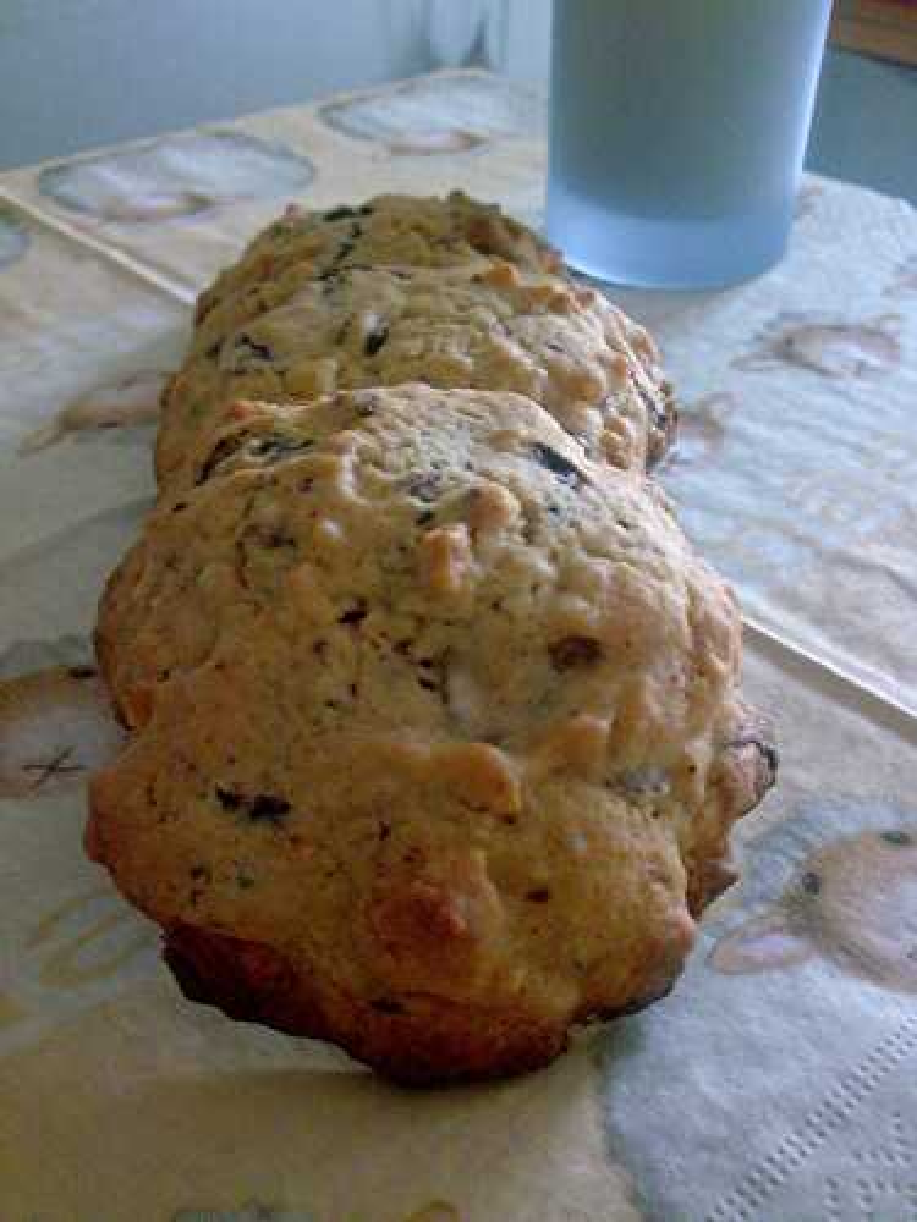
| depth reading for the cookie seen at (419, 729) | 24.4 centimeters. |
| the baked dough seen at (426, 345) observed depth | 31.0 centimeters. |
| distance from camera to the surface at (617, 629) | 25.1 centimeters. |
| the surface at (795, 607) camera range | 32.6 centimeters. |
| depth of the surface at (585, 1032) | 25.3 centimeters. |
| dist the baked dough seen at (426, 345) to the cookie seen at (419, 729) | 8.6 centimeters. |
